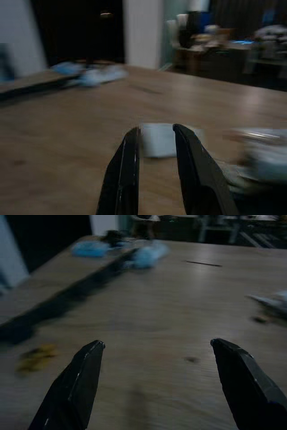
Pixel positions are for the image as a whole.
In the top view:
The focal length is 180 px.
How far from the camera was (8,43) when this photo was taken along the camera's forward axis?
0.787 meters

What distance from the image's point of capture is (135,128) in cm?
10.8

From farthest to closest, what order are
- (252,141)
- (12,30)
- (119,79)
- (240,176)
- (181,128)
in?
(12,30), (119,79), (252,141), (240,176), (181,128)

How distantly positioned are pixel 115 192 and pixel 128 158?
14mm

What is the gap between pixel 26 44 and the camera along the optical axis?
84.6cm

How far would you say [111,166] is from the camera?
0.247 ft

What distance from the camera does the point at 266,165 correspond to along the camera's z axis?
0.212 metres

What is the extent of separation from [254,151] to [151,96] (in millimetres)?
237

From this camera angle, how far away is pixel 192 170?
0.232 feet

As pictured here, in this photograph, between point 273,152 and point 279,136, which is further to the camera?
point 279,136

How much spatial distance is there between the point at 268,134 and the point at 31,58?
98.5 centimetres

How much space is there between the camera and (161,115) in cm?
35.2

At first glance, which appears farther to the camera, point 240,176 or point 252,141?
point 252,141

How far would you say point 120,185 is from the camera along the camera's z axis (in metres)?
0.066

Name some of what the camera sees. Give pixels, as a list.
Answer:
- white packet (156, 141)

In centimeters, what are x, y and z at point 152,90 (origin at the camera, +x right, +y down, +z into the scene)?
(2.0, -3.6, 46.1)

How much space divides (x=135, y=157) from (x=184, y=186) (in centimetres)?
2.4

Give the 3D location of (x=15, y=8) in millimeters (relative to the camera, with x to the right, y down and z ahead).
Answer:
(-549, -407, 782)
